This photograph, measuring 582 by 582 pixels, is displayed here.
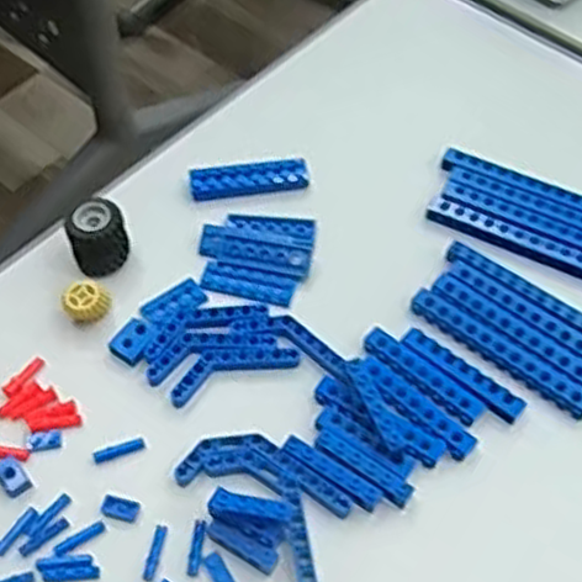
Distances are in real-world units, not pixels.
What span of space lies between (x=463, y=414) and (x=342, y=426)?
5.6 cm

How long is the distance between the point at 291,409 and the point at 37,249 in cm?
16.3

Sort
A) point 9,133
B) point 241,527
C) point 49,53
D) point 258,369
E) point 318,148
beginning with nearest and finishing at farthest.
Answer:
point 241,527 → point 258,369 → point 318,148 → point 49,53 → point 9,133

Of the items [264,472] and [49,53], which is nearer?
[264,472]

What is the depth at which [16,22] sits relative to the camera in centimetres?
114.2

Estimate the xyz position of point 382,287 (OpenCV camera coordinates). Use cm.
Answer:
(4.5, -0.1, 44.2)

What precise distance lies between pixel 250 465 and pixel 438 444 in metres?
0.084

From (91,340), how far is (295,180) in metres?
0.141

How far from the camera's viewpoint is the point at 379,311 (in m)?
0.433

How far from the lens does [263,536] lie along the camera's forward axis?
0.370 metres

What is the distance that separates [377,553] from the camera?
1.214ft

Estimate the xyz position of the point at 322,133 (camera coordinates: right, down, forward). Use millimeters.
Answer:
(17, -87, 502)

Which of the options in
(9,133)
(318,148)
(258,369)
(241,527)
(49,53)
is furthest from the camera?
(9,133)

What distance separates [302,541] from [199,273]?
0.493 ft

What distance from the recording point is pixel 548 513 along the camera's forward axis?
382mm

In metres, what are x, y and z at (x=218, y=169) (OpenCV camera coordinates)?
(-0.039, -0.065, 0.478)

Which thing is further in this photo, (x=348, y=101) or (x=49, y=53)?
(x=49, y=53)

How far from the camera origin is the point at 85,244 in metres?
0.441

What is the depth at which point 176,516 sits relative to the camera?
14.93 inches

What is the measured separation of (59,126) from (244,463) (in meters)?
1.180

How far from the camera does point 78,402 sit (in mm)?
409

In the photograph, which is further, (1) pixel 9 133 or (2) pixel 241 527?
(1) pixel 9 133

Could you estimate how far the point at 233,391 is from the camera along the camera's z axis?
412 mm
